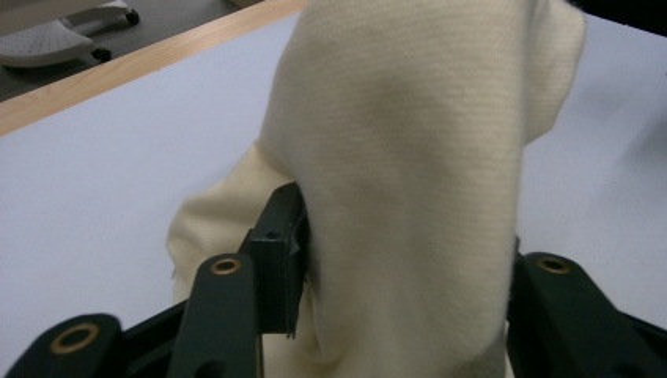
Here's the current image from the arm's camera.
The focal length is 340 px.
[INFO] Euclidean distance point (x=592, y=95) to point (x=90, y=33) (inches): 79.6
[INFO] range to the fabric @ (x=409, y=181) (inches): 2.6
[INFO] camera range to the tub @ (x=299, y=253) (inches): Tub not visible
